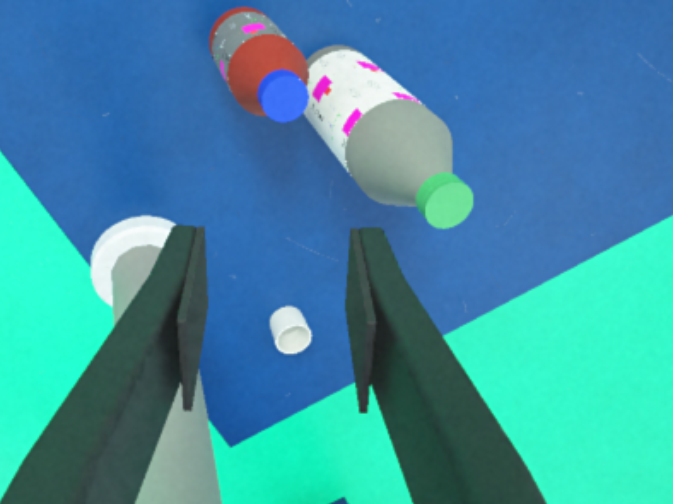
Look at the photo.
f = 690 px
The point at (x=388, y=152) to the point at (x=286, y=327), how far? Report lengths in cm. approx. 27.6 cm
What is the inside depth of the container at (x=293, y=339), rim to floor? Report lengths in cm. approx. 2.7 cm
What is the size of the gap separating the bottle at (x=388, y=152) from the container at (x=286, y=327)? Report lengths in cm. approx. 19.1 cm
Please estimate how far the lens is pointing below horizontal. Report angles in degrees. approx. 52 degrees
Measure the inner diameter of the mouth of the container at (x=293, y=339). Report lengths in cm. approx. 3.2 cm
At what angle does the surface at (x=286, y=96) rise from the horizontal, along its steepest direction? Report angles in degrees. approx. 0 degrees
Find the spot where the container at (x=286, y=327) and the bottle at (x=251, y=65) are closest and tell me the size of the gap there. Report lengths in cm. approx. 24.0 cm
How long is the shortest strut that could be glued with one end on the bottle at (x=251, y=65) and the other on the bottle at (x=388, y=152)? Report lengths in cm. approx. 2.6 cm
